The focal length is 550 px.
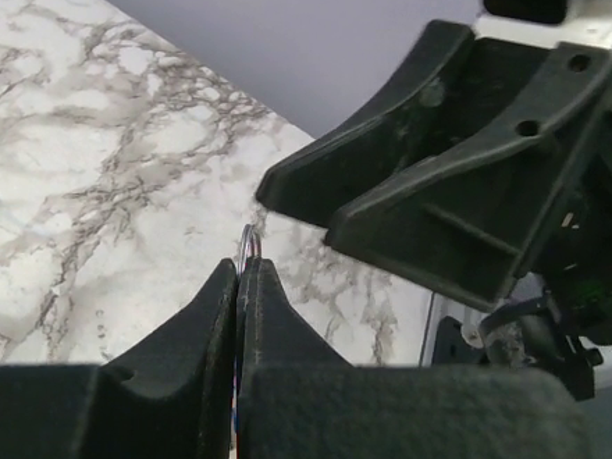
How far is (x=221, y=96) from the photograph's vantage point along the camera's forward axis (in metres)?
0.659

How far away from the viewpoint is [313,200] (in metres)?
0.192

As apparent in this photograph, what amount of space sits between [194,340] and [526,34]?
206 mm

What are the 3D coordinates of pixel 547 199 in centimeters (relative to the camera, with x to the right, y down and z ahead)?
(8.4, -1.1, 19.5)

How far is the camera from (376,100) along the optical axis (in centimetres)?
21.4

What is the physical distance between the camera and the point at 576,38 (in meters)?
0.220

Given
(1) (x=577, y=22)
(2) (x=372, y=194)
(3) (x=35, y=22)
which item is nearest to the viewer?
(2) (x=372, y=194)

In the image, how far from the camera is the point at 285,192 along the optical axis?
0.180 metres

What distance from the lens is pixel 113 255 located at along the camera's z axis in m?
0.451

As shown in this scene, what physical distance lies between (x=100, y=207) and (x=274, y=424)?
1.571ft

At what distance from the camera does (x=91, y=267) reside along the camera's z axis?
1.424ft

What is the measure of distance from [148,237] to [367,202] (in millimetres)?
360

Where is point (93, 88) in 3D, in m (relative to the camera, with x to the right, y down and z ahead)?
(-0.226, -0.151, 0.561)

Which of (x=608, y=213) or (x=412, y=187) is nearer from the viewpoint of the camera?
(x=412, y=187)

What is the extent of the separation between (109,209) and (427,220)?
370mm

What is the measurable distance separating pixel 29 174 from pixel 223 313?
42.6 centimetres

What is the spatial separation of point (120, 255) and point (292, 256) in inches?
6.86

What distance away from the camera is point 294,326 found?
9.5 centimetres

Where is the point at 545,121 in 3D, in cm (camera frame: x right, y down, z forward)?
(7.9, -3.6, 18.3)

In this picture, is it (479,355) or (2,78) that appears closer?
(2,78)

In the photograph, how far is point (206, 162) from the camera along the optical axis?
0.576 metres

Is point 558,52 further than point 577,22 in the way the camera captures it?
No

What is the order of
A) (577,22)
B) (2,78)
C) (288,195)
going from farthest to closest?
(2,78) → (577,22) → (288,195)
